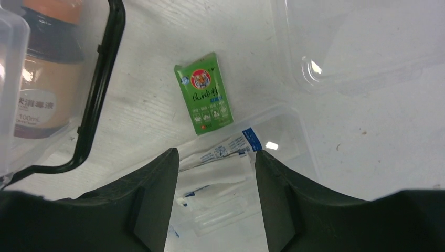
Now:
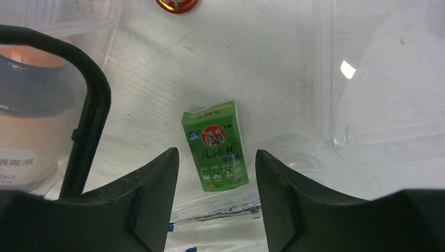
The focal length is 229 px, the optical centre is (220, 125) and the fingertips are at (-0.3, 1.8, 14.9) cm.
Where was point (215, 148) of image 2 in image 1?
[202, 90]
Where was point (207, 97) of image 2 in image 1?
[192, 52]
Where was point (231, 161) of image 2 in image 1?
[216, 101]
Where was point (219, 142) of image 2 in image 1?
[205, 84]
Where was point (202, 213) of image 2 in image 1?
[197, 157]
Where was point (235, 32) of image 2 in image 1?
out of view
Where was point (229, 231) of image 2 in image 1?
[221, 173]
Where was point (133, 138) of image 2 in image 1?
[132, 96]
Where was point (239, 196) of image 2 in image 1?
[227, 138]
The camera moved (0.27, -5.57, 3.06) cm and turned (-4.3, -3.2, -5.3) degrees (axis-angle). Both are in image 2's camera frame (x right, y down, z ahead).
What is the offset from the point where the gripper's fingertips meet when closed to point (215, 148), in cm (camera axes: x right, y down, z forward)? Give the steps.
In image 1: (202, 90)
Lens distortion: small
Without the rotation = (202, 90) rotated by (4.3, 3.2, 5.3) degrees = (219, 71)
Parallax in y = 71 - 148 = -77 px
Pixels from centre = 71 - 125 = -54 px
Depth = (focal length * move down - pixels from centre * move ahead) / parallax = (229 * (-5.57) - (-54) * 3.06) / (-77) = (-1275.53 - (-165.24)) / (-77) = -1110.29 / (-77) = 14.4 cm
Right of the camera = (x - centre x) * depth / focal length = (215 - 220) * 14.4 / 229 = -0.3 cm
Down from the camera = (y - centre y) * depth / focal length = (148 - 125) * 14.4 / 229 = 1.4 cm
Offset = (right, down, depth) - fingertips = (-0.3, 1.4, 14.4) - (-0.3, 1.8, 14.9) = (0.0, -0.4, -0.5) cm
Between the fingers? yes
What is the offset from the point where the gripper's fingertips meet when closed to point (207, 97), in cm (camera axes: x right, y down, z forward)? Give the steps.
In image 1: (192, 52)
Lens distortion: small
Without the rotation = (192, 52) rotated by (4.3, 3.2, 5.3) degrees = (212, 31)
Parallax in y = 31 - 97 = -66 px
Pixels from centre = 31 - 125 = -94 px
Depth = (focal length * move down - pixels from centre * move ahead) / parallax = (229 * (-5.57) - (-94) * 3.06) / (-66) = (-1275.53 - (-287.64)) / (-66) = -987.89 / (-66) = 15.0 cm
Right of the camera = (x - centre x) * depth / focal length = (207 - 220) * 15.0 / 229 = -0.9 cm
Down from the camera = (y - centre y) * depth / focal length = (97 - 125) * 15.0 / 229 = -1.8 cm
Offset = (right, down, depth) - fingertips = (-0.9, -1.8, 15.0) - (-0.3, 1.8, 14.9) = (-0.6, -3.6, 0.1) cm
Between the fingers? no
